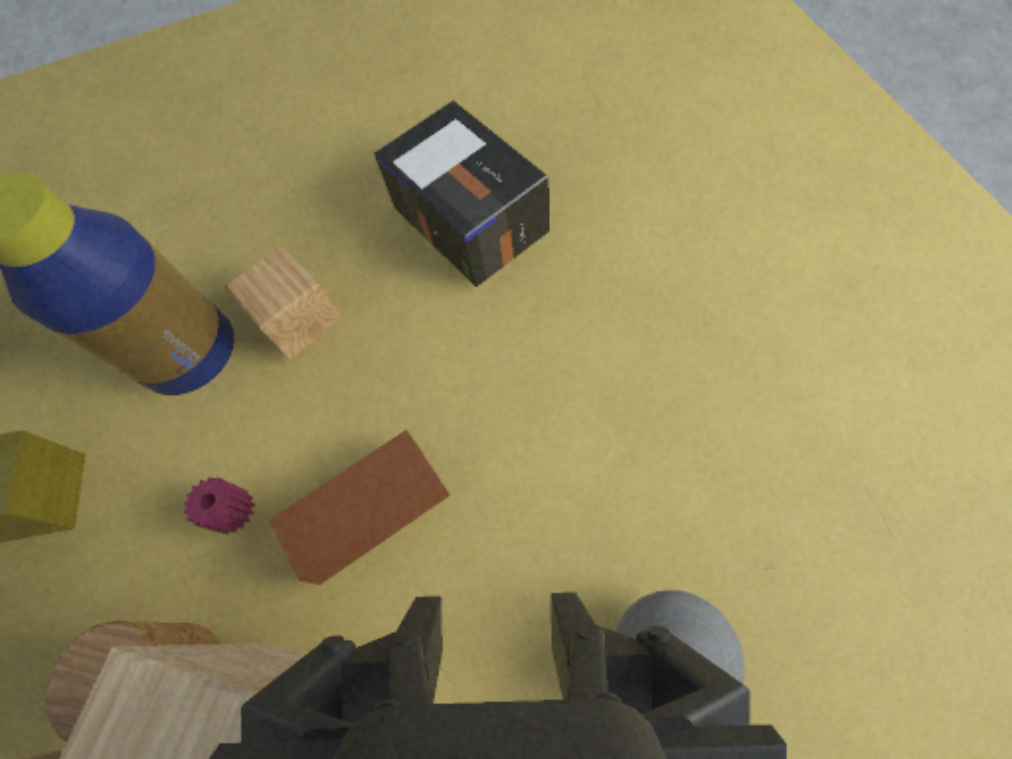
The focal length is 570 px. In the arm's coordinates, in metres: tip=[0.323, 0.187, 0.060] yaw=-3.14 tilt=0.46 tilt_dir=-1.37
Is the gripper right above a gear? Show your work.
Gear: at (218, 505)
Going straight down, the gripper lands at: (515, 626)
Gap right in the image ~ -0.119 m
Gap up in the image ~ 0.048 m
Image right, in the arm's axes = (cos(yaw), sin(yaw)) = (cos(-3.14), sin(-3.14)) = (-1.000, -0.002)
Image up, in the arm's axes = (-sin(yaw), cos(yaw)) = (0.002, -1.000)
Move = gap right * image right + gap up * image up = -0.119 * (-1.000, -0.002) + 0.048 * (0.002, -1.000) = (0.119, -0.048) m
Goal = tip + move = (0.323, 0.187) + (0.119, -0.048) = (0.442, 0.139) m
Distance to move = sqrt(0.119**2 + (-0.048)**2) = 0.128 m
Lined up (within 0.02 m)? 0.128 >= 0.02, so no
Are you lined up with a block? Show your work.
Block: at (358, 508)
Going straight down, the gripper lands at: (515, 626)
Gap right in the image ~ -0.059 m
Gap up in the image ~ 0.043 m
Image right, in the arm's axes = (cos(yaw), sin(yaw)) = (cos(-3.14), sin(-3.14)) = (-1.000, -0.002)
Image up, in the arm's axes = (-sin(yaw), cos(yaw)) = (0.002, -1.000)
Move = gap right * image right + gap up * image up = -0.059 * (-1.000, -0.002) + 0.043 * (0.002, -1.000) = (0.059, -0.043) m
Goal = tip + move = (0.323, 0.187) + (0.059, -0.043) = (0.382, 0.144) m
Distance to move = sqrt(0.059**2 + (-0.043)**2) = 0.073 m
Lined up (within 0.02 m)? 0.073 >= 0.02, so no
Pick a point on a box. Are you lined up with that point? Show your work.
Box: at (467, 190)
Going straight down, the gripper lands at: (515, 626)
Gap right in the image ~ -0.014 m
Gap up in the image ~ 0.182 m
Image right, in the arm's axes = (cos(yaw), sin(yaw)) = (cos(-3.14), sin(-3.14)) = (-1.000, -0.002)
Image up, in the arm's axes = (-sin(yaw), cos(yaw)) = (0.002, -1.000)
Move = gap right * image right + gap up * image up = -0.014 * (-1.000, -0.002) + 0.182 * (0.002, -1.000) = (0.014, -0.182) m
Goal = tip + move = (0.323, 0.187) + (0.014, -0.182) = (0.337, 0.005) m
Distance to move = sqrt(0.014**2 + (-0.182)**2) = 0.183 m
Lined up (within 0.02 m)? 0.183 >= 0.02, so no
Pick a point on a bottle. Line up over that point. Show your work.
Bottle: at (107, 289)
Going straight down, the gripper lands at: (515, 626)
Gap right in the image ~ -0.143 m
Gap up in the image ~ 0.117 m
Image right, in the arm's axes = (cos(yaw), sin(yaw)) = (cos(-3.14), sin(-3.14)) = (-1.000, -0.002)
Image up, in the arm's axes = (-sin(yaw), cos(yaw)) = (0.002, -1.000)
Move = gap right * image right + gap up * image up = -0.143 * (-1.000, -0.002) + 0.117 * (0.002, -1.000) = (0.143, -0.117) m
Goal = tip + move = (0.323, 0.187) + (0.143, -0.117) = (0.466, 0.070) m
Distance to move = sqrt(0.143**2 + (-0.117)**2) = 0.185 m
Lined up before the move (within 0.02 m)? 0.185 >= 0.02, so no
